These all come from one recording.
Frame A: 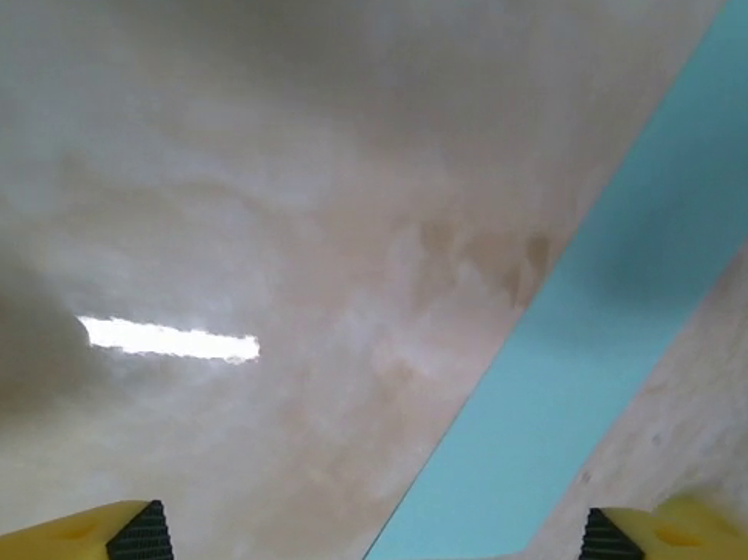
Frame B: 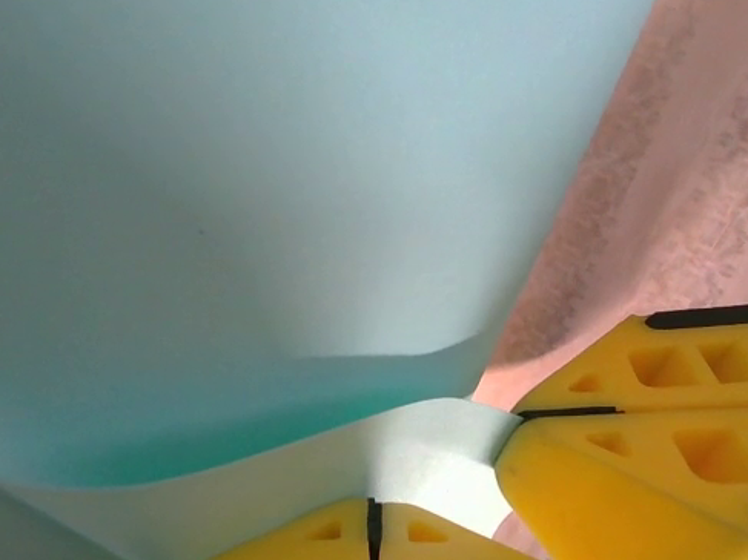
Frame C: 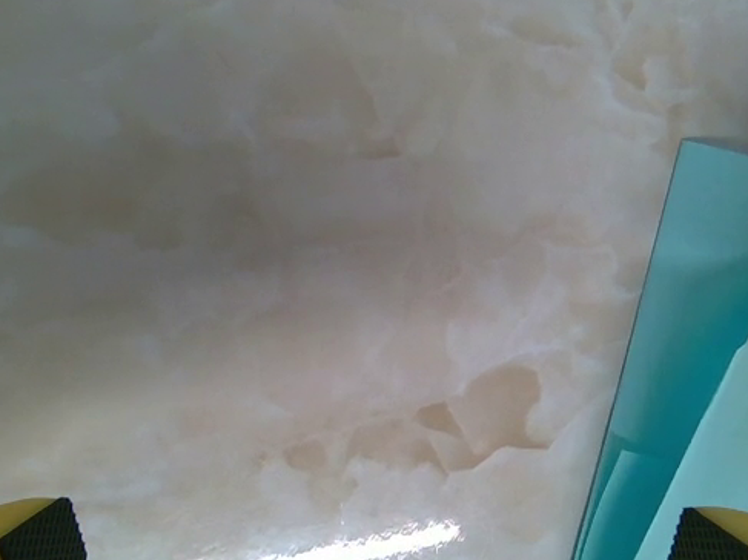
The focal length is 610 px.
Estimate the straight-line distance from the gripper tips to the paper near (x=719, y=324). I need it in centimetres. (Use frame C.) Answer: 16.0
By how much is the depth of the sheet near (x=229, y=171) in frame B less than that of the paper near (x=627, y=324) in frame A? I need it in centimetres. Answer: 15.1
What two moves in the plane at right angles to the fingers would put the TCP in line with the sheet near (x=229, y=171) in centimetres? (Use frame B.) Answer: 1.3 to the left, then 6.0 up
